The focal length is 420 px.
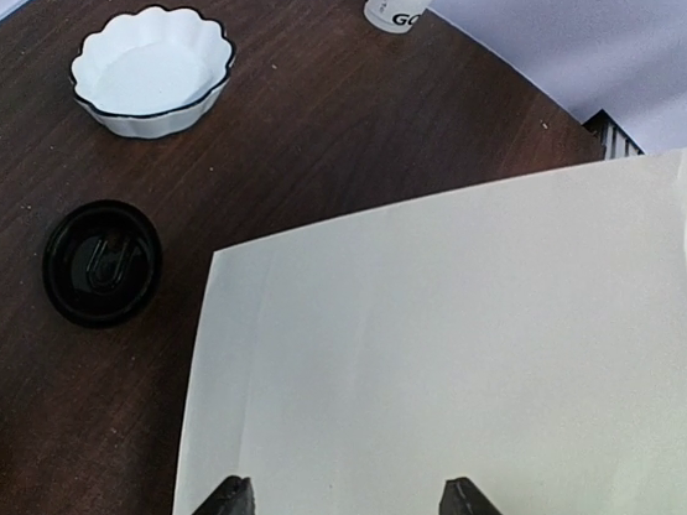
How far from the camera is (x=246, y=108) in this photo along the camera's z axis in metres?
0.35

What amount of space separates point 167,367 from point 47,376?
9.1 cm

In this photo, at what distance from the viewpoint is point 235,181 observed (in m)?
0.32

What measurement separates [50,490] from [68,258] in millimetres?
164

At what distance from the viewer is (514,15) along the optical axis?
0.47 metres

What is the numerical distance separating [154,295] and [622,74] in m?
0.63

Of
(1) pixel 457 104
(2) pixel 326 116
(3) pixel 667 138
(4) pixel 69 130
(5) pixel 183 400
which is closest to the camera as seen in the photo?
(5) pixel 183 400

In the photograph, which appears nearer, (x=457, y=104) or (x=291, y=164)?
(x=291, y=164)

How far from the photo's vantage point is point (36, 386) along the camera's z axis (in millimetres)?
225

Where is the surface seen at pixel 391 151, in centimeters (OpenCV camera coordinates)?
(4.4, -9.8, 37.7)

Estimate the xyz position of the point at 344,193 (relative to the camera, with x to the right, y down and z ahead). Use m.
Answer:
(0.001, -0.053, 0.346)

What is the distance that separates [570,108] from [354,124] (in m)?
0.39

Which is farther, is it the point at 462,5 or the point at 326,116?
the point at 462,5

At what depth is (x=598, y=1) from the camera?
0.40m

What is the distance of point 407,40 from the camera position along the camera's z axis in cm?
44.8

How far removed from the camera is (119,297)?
252 mm

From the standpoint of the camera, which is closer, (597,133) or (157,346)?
(157,346)

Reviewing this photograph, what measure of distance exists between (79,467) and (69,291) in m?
0.12

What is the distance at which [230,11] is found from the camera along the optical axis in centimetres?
38.9

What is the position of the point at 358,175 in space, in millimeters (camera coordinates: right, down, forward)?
(13, -71, 357)

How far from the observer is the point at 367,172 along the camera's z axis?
0.36m

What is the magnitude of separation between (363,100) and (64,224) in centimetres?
28.7

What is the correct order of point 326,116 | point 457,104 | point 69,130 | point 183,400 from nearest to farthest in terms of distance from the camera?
1. point 183,400
2. point 69,130
3. point 326,116
4. point 457,104
